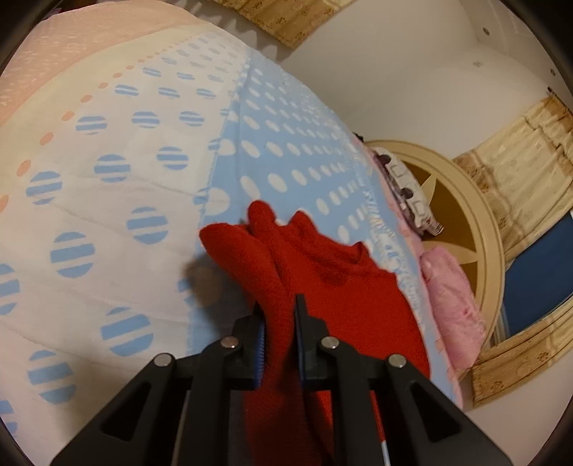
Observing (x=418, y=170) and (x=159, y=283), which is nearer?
(x=159, y=283)

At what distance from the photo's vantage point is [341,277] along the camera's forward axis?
0.822ft

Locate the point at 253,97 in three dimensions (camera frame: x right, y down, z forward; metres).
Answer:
(-0.052, -0.268, 0.333)

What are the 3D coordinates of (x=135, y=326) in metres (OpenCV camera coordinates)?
(-0.077, 0.044, 0.090)

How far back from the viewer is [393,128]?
1541 mm

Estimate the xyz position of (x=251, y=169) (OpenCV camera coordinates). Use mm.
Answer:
(-32, -81, 226)

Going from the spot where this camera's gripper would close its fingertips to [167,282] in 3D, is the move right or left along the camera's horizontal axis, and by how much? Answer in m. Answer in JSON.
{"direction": "left", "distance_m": 0.067}

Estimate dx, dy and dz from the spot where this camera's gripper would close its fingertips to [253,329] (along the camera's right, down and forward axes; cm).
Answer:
(-1.2, 0.2, -4.1)

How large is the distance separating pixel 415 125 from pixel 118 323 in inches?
80.97

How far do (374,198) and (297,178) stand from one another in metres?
0.44

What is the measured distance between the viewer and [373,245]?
1.324ft

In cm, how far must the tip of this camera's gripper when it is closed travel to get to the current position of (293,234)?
9.2

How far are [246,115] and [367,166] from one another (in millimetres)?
737

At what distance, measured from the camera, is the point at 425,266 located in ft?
2.42

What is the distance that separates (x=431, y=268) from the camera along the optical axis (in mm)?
719

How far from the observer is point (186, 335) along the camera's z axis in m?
0.11

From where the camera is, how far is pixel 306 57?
1.35m

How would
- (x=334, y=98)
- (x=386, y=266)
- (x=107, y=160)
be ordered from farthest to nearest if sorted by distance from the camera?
1. (x=334, y=98)
2. (x=386, y=266)
3. (x=107, y=160)

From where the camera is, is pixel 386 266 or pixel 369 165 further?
pixel 369 165

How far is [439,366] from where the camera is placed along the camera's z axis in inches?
17.24

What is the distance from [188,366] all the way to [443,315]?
35.86 inches

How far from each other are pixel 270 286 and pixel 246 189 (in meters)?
0.12

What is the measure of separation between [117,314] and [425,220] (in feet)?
4.07

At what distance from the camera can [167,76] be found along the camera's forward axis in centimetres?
18.9

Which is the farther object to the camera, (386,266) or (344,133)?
(344,133)

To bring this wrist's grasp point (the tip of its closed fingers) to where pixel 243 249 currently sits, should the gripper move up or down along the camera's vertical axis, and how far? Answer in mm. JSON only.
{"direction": "up", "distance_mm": 32}

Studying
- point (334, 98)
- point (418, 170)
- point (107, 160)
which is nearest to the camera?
point (107, 160)
